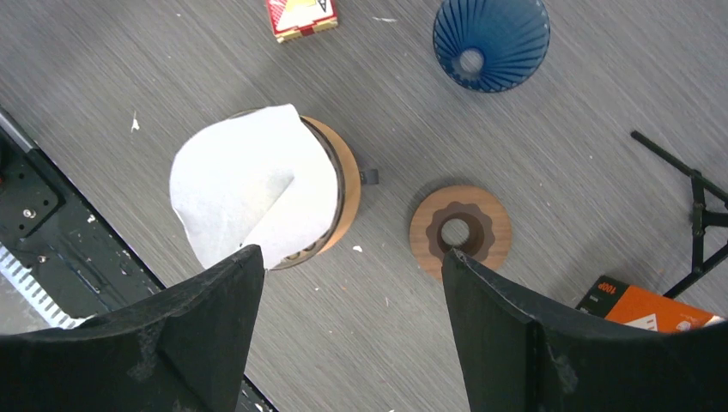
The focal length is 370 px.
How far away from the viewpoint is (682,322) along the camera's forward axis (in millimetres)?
274

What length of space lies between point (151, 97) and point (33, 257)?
22.7cm

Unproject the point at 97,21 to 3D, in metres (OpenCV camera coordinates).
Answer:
(-0.287, -0.206, 0.401)

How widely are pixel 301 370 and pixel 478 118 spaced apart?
332 mm

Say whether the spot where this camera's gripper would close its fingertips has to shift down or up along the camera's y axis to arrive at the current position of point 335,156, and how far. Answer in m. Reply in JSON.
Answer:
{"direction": "up", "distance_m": 0.053}

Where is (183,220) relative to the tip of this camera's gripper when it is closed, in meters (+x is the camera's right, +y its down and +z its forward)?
(-0.109, -0.012, 0.086)

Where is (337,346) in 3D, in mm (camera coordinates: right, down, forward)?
(-24, 149, 407)

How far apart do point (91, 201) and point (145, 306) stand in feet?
1.361

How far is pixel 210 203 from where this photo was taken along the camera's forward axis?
0.230m

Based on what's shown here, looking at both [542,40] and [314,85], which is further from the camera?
[314,85]

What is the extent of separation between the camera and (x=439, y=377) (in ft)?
1.323

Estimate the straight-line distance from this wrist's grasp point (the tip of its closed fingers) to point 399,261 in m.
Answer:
0.255

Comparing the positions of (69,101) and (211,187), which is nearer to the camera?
(211,187)

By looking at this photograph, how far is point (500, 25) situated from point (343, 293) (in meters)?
0.303

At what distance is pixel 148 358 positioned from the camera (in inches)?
2.69

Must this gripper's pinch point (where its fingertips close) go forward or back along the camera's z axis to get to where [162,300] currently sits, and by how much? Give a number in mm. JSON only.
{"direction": "back", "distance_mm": 60}

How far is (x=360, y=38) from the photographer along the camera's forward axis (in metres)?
0.386

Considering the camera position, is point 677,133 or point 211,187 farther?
point 677,133

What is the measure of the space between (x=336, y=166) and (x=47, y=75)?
391 mm

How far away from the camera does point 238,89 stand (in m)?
0.397

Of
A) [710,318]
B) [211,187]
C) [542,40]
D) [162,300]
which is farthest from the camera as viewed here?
[542,40]

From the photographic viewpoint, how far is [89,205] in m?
0.417

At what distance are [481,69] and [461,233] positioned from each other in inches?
6.64

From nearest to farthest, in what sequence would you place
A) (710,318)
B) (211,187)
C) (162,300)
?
(162,300) < (211,187) < (710,318)

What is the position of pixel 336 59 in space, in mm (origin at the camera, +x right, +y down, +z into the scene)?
(-24, -159, 389)

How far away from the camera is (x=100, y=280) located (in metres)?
0.417

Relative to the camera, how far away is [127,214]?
412mm
